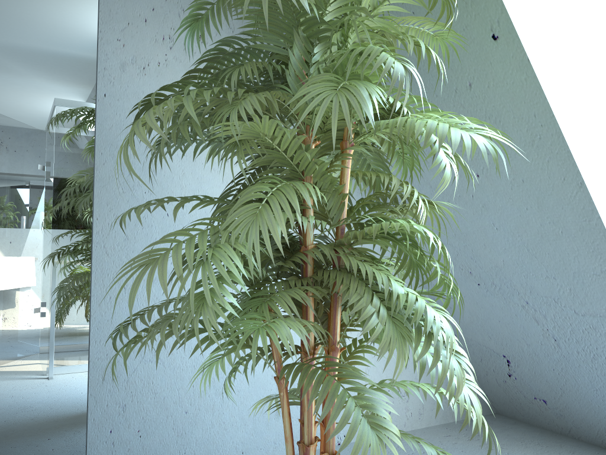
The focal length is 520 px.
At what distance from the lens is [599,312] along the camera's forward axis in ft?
6.66

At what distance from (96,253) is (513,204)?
1.63 metres

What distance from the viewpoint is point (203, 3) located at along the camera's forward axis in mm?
1410

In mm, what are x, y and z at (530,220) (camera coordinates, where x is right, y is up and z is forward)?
(871, 26, 2008)

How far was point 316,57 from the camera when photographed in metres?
1.23

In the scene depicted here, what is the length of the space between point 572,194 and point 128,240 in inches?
65.2

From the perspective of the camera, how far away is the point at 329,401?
40.8 inches

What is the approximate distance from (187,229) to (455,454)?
1.97 m

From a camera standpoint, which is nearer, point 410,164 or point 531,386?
point 410,164

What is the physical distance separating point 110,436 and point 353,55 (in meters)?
1.77

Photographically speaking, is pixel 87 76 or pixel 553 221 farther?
pixel 87 76

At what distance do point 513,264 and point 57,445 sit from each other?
1.94m

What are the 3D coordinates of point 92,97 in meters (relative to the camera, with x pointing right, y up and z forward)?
(-0.83, 0.51, 2.07)

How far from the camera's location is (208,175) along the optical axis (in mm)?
2270

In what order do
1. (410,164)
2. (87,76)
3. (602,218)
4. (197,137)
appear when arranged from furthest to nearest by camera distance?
(197,137) → (87,76) → (602,218) → (410,164)

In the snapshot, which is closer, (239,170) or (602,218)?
(602,218)

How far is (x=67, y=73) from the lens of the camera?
2.03 m

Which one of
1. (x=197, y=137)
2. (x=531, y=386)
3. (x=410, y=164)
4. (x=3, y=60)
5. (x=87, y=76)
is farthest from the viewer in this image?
(x=531, y=386)

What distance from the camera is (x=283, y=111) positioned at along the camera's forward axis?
1196 millimetres

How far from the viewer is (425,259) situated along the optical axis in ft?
3.96

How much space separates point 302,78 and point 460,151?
3.42 ft

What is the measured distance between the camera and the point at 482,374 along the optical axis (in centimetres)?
294

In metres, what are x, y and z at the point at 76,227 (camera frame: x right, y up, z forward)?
(-0.87, 0.00, 2.02)
